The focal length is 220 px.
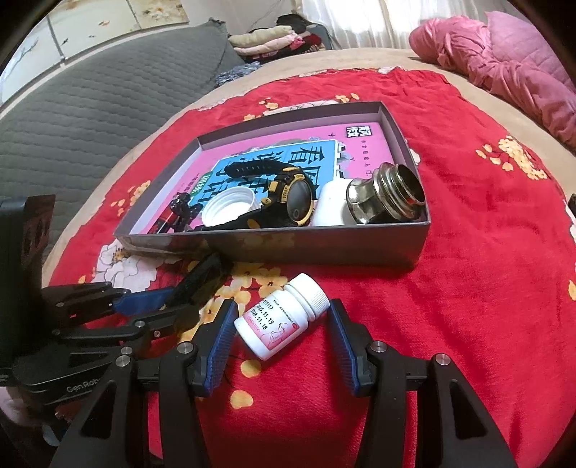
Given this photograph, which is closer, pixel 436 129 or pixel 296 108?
pixel 436 129

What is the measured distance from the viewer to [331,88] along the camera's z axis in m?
0.38

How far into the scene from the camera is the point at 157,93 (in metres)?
0.73

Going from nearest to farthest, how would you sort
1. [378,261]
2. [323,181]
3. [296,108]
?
[378,261], [323,181], [296,108]

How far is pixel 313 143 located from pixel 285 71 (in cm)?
79.9

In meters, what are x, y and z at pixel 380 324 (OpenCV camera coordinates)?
(0.054, 0.043, 0.112)

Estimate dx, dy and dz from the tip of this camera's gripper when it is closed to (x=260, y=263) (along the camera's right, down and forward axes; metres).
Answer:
(-0.018, -0.024, 0.035)

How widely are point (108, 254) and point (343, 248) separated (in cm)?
28.7

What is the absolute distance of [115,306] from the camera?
0.425ft

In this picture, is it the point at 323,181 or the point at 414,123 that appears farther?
the point at 414,123

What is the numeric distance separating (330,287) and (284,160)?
15.9 centimetres

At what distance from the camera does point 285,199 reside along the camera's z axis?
0.14m

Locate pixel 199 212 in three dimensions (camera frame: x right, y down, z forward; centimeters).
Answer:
(-8.9, -3.7, 22.0)

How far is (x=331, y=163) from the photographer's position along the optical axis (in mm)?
207

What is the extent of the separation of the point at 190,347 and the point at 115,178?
2.145 feet

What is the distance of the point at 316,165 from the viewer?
211 millimetres

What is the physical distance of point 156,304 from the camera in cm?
15.3

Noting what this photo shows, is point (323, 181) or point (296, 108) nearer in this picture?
point (323, 181)

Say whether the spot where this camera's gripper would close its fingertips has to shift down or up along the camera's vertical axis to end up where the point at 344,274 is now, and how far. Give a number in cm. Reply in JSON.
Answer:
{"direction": "up", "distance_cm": 1.9}

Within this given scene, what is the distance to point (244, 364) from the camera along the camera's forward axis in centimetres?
11.9

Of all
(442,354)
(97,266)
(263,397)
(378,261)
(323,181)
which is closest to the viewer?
(442,354)

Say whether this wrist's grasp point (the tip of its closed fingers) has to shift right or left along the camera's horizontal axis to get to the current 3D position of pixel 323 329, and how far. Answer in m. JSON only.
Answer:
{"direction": "right", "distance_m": 0.022}

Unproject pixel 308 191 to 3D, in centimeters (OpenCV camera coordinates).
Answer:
(1.7, -3.9, 15.4)

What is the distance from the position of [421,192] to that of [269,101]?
0.39 m

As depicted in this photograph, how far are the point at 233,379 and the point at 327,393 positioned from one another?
0.182 feet

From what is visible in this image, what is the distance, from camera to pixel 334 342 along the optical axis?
9.8 centimetres

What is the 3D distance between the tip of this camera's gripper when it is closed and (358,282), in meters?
0.05
